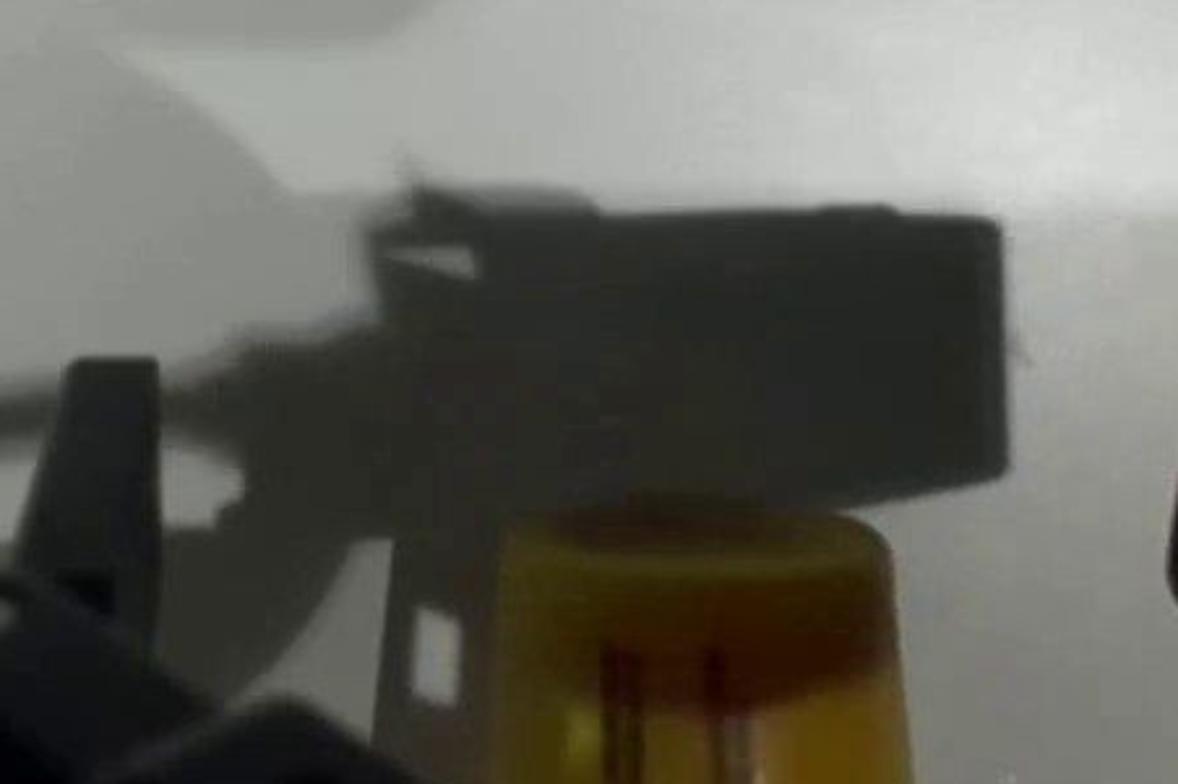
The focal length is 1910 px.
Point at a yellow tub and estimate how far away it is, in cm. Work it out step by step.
Position in the image: (699, 688)
Endpoints: (491, 694), (902, 672)
Size in pixels = sqrt((902 - 491)^2 + (694 - 672)^2) = 412 px
Actual size: about 3.8 cm
Depth = focal length * actual size / size in pixels = 1910 * 3.8 / 412 = 17.6 cm
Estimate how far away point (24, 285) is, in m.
0.211
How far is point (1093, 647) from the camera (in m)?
0.213
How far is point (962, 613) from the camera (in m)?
0.213
